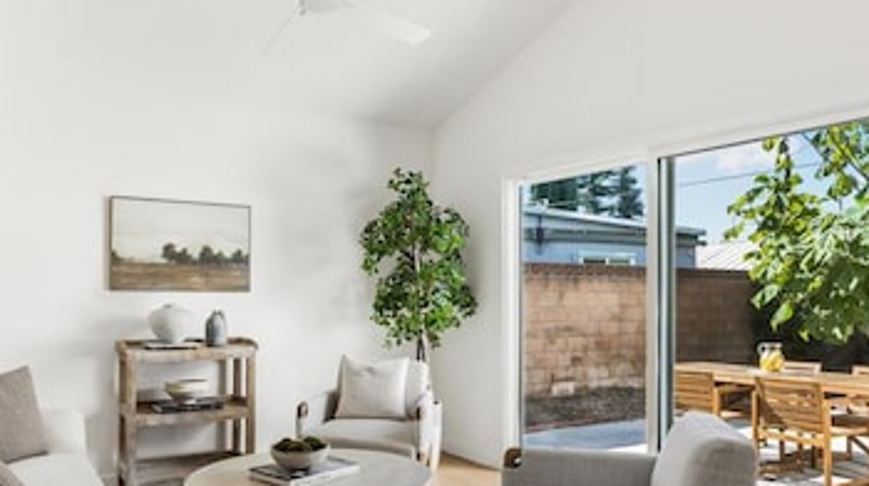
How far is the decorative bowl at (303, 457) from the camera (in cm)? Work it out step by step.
Edge pixels: (270, 455), (327, 454)
True size ≈ 22.7 cm
Size in the image = √((327 − 270)² + (455 − 454)²) = 57 px
Focal length ≈ 760 px
Depth = focal length × true size / size in the image = 760 × 22.7 / 57 = 302.7 cm
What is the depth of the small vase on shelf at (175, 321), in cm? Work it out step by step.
Edge pixels: (147, 320), (196, 320)
True size ≈ 29.2 cm
Size in the image = 196 − 147 = 49 px
Depth = focal length × true size / size in the image = 760 × 29.2 / 49 = 452.9 cm
